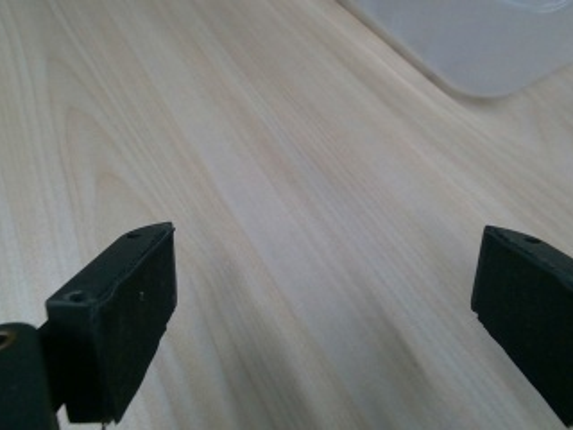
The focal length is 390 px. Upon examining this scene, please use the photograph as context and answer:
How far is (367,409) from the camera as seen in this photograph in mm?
114

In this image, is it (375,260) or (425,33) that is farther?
(425,33)

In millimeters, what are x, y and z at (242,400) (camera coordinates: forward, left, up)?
(115, 13, -55)

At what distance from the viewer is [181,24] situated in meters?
0.21

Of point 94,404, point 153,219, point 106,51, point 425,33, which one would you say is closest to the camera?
point 94,404

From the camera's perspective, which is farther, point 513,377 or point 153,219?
point 153,219

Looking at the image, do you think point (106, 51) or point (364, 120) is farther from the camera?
point (106, 51)

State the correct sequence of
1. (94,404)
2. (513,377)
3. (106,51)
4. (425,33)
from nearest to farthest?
1. (94,404)
2. (513,377)
3. (425,33)
4. (106,51)

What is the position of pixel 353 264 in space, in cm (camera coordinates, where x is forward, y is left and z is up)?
(13.8, -2.4, -1.7)

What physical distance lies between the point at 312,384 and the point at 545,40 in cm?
14.9

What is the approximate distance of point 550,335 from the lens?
69 mm

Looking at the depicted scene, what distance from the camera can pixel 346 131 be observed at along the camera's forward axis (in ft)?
0.56

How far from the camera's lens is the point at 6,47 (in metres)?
0.20

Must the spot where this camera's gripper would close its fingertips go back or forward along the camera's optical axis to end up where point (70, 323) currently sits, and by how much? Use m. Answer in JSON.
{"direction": "back", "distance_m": 0.053}

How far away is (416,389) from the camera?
0.12m

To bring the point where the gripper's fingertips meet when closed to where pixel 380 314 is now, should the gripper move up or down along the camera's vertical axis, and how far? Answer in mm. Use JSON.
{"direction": "down", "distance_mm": 26}

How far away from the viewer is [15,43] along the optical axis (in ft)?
0.66

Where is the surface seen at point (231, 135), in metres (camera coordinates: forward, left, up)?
(0.169, 0.024, 0.034)

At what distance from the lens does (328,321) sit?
0.13 meters

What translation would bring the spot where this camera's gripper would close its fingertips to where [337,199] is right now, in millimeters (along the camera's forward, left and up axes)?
(40, -11, 12)

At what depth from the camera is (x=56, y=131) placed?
0.17 meters

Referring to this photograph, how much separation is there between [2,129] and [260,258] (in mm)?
131

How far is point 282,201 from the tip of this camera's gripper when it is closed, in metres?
0.04

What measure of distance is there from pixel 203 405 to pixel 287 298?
0.04 metres

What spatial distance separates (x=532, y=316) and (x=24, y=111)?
0.676 ft

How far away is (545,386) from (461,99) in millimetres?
144

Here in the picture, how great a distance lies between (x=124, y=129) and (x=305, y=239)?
3.72 inches
